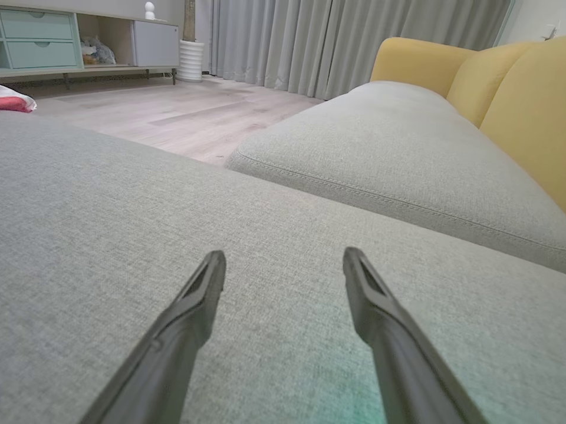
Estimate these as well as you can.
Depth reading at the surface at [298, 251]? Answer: 0.17 meters.
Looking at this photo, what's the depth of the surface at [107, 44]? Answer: 2.38 meters.
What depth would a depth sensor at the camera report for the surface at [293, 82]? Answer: 3.53 meters.
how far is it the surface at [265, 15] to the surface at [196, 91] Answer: 1.38 meters.
